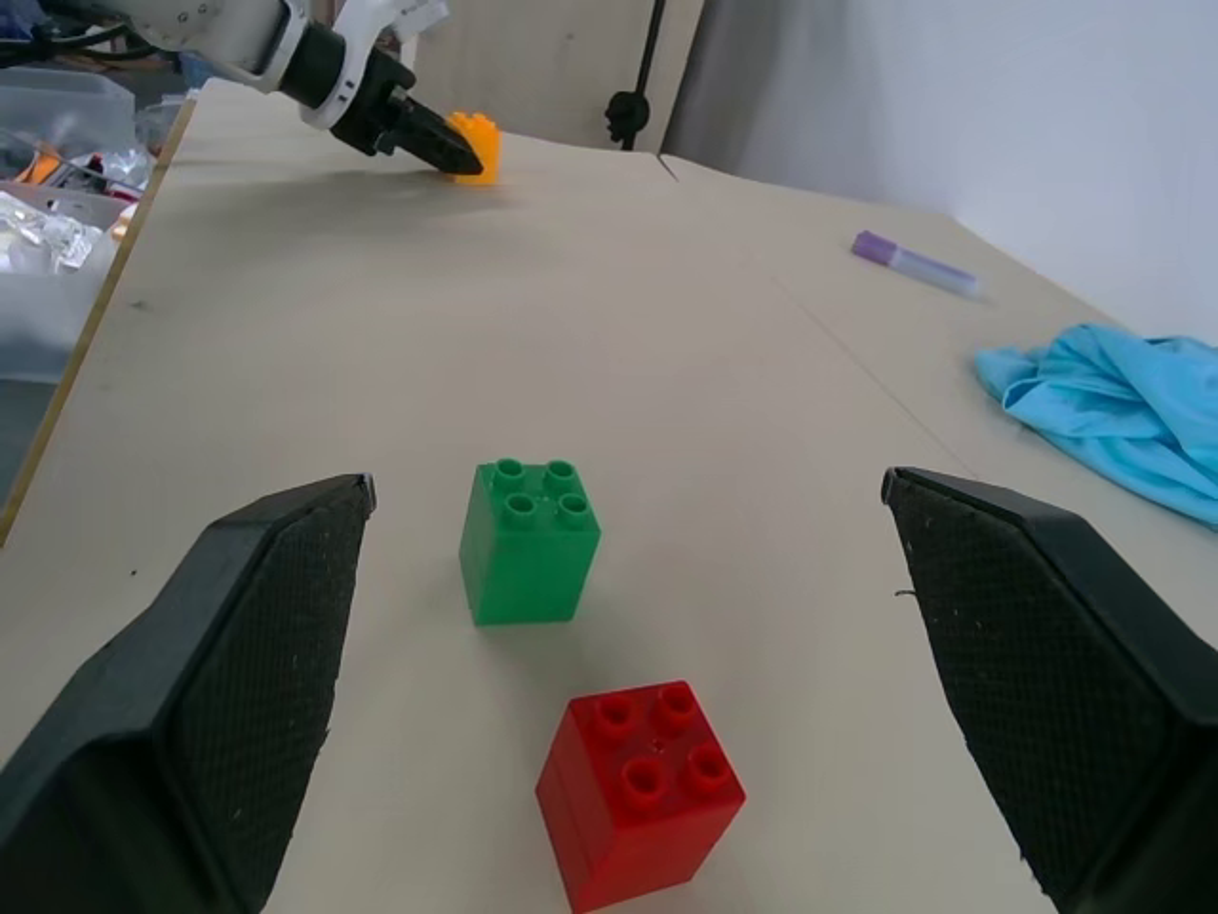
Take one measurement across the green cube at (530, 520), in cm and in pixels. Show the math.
Actual span ≈ 4.8 cm
Opposite edges: (530, 465), (530, 623)
Span in the image = 623 - 465 = 158 px
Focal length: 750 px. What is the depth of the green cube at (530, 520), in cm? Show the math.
Depth = focal length · actual span / span in the image = 750 · 4.8 / 158 = 22.8 cm
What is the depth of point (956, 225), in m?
0.893
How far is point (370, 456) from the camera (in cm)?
27.3
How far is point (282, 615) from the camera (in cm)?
7.2
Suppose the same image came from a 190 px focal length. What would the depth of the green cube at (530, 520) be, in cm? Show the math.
Depth = focal length · actual span / span in the image = 190 · 4.8 / 158 = 5.8 cm
